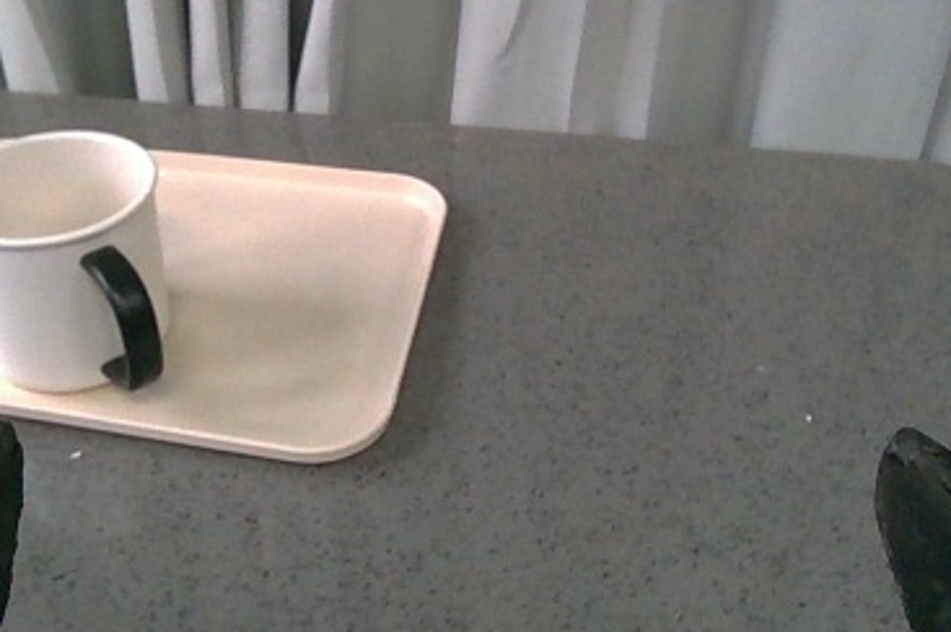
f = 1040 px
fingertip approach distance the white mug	35.5 cm
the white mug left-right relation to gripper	left
